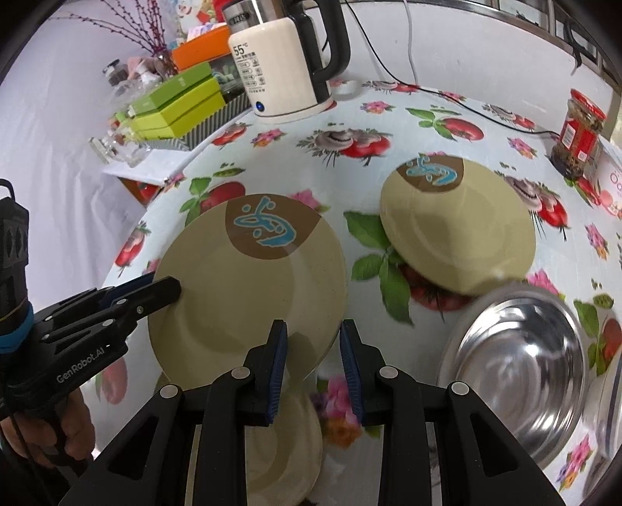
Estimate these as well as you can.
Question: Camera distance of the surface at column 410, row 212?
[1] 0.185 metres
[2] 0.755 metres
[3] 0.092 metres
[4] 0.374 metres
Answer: 1

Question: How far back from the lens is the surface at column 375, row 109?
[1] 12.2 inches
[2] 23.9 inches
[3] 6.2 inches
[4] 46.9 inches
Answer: 1

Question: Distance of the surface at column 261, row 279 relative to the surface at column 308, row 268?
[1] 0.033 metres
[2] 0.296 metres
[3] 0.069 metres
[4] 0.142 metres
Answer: 1

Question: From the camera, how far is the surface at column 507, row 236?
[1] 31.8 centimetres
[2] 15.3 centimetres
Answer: 2

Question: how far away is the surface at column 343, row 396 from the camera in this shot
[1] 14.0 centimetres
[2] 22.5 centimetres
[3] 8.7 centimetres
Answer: 1

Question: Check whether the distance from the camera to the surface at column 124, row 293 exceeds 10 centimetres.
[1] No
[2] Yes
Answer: 2

